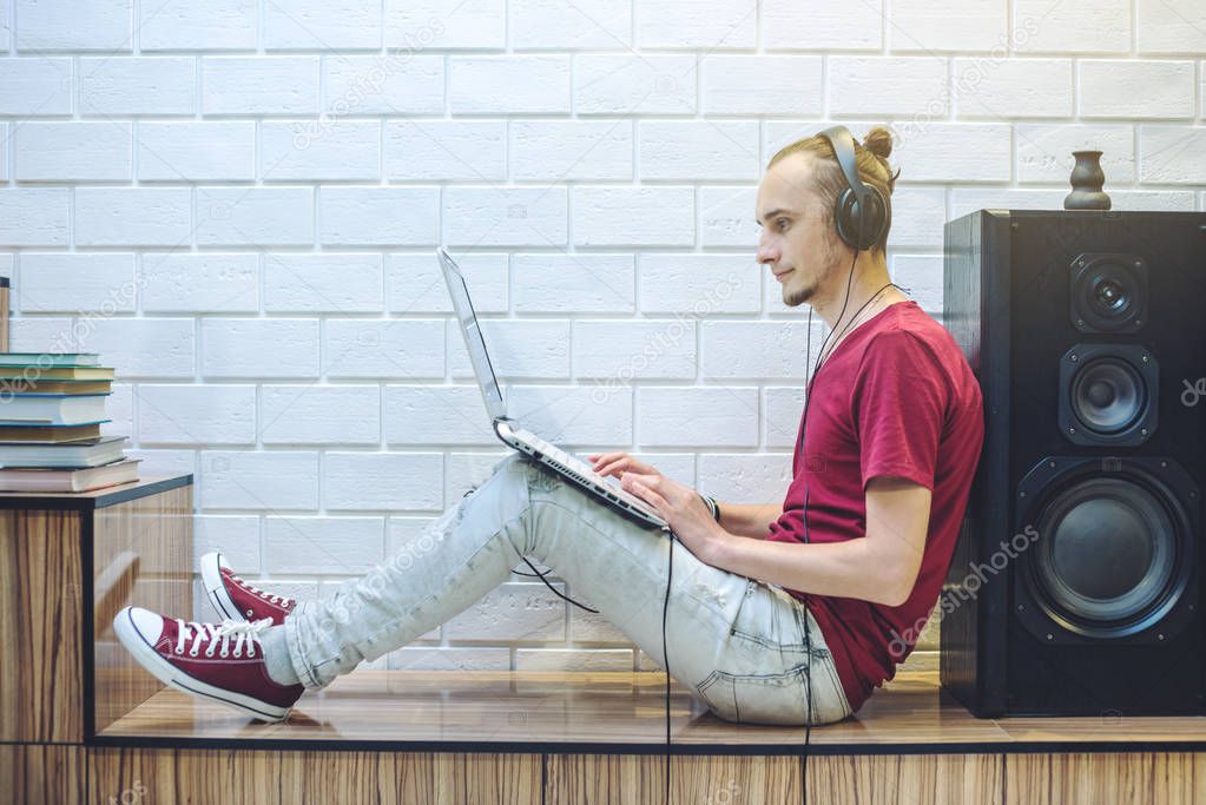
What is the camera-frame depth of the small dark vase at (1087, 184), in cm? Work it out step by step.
Edge pixels: (1087, 150), (1087, 210)
True size across the line of sight ~ 9.6 cm
Size in pixels = 210 - 150 = 60 px
Focal length ~ 1100 px
Depth = focal length * true size / size in pixels = 1100 * 9.6 / 60 = 176.0 cm
